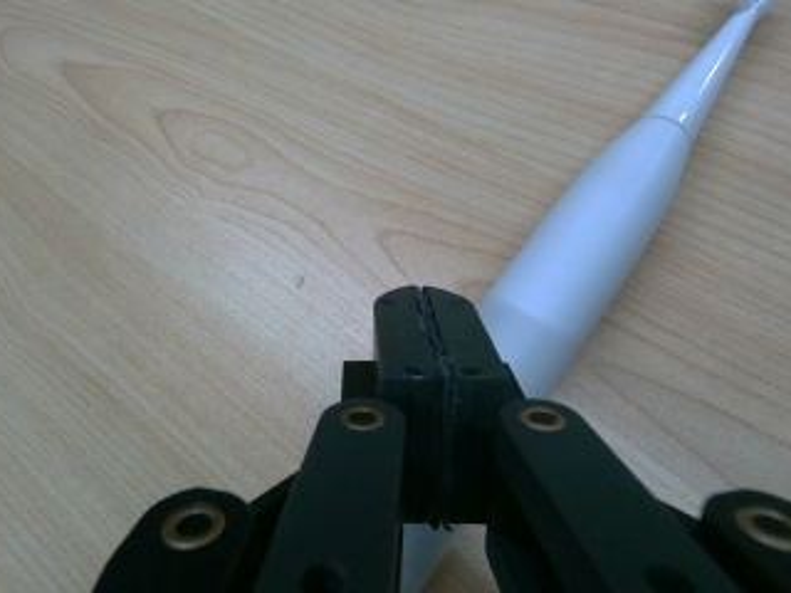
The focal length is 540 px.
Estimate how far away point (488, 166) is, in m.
0.162
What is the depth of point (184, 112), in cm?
19.0
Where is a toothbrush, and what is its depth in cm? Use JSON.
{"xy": [542, 307], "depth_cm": 11.1}
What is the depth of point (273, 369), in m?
0.143
